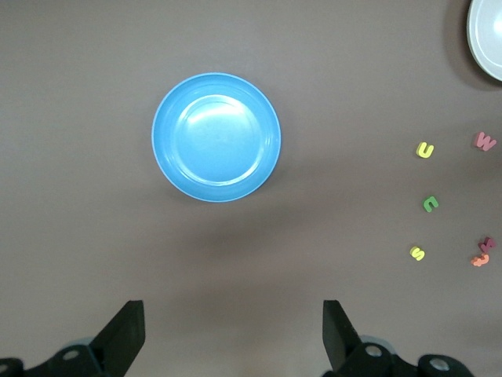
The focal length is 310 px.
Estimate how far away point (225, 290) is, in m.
0.551
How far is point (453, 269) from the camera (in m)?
0.576
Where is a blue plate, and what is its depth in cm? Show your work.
Position in the image: (216, 131)
Edge pixels: (152, 137), (280, 137)
Size in pixels = 280 − 152 = 128 px
Actual size ≈ 19.6 cm
Depth = focal length × actual size ÷ size in pixels = 310 × 19.6 ÷ 128 = 47.5 cm
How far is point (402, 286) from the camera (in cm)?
57.6
